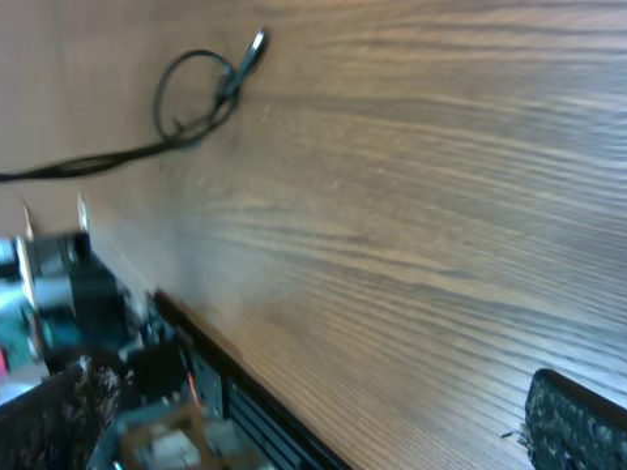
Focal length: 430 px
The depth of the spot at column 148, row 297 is 0.65 metres.
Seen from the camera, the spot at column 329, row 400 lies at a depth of 0.36 metres.
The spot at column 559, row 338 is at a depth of 0.20 metres.
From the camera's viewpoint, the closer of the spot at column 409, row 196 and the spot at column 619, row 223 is the spot at column 619, row 223.
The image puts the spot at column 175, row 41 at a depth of 0.46 metres.
